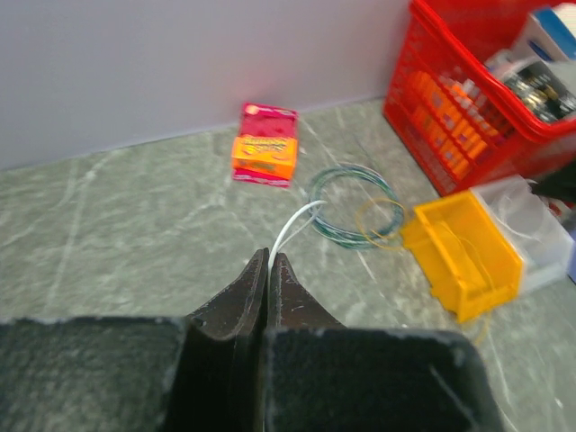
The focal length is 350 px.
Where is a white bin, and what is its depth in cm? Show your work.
Position in the image: (523, 218)
Opposite edges: (506, 178), (552, 281)
Span in the image = sqrt((552 - 506)^2 + (281 - 178)^2) = 113 px
Real span: about 18.5 cm
Depth = focal length * real span / span in the image = 350 * 18.5 / 113 = 57.3 cm
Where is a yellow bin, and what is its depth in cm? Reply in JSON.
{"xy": [471, 265], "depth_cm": 60.1}
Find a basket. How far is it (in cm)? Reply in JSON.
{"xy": [471, 134], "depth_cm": 54.8}
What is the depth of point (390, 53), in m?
0.690
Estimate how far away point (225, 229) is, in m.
0.563
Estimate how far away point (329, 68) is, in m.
0.659
